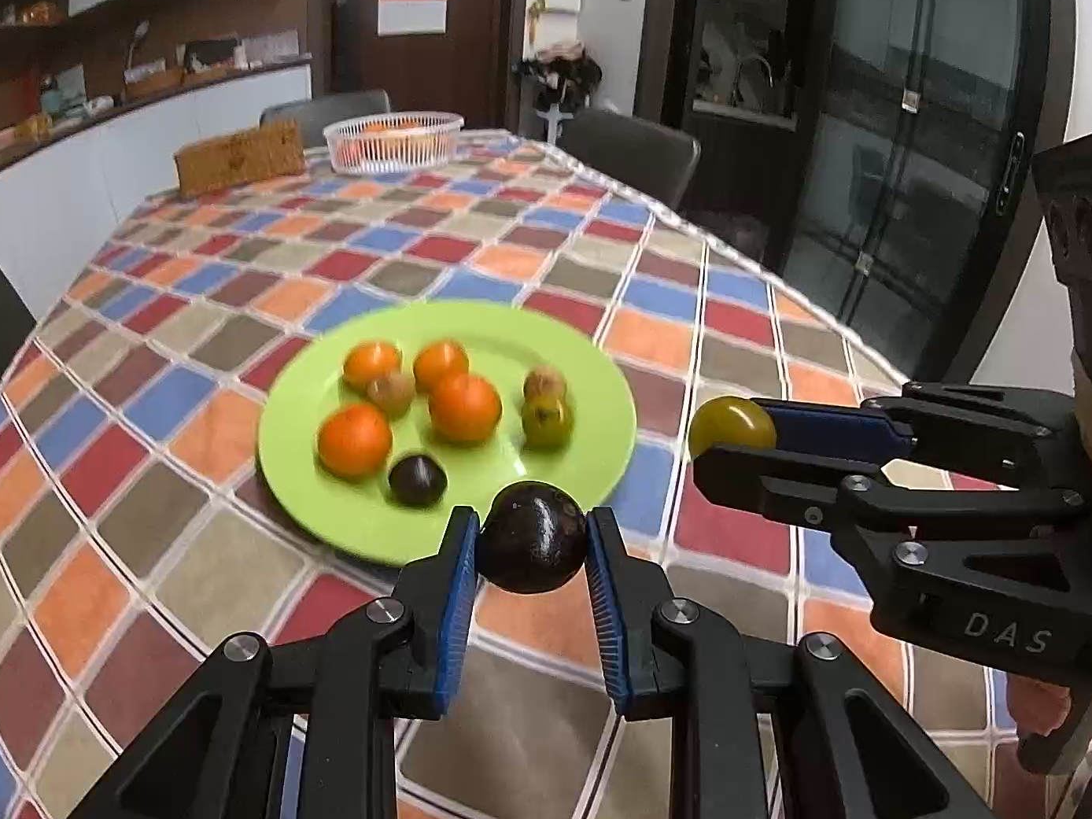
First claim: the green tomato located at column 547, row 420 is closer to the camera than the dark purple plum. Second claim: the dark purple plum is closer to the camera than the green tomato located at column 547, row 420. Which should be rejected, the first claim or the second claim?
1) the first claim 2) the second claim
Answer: 1
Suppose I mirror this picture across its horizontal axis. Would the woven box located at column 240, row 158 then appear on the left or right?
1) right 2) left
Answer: 2
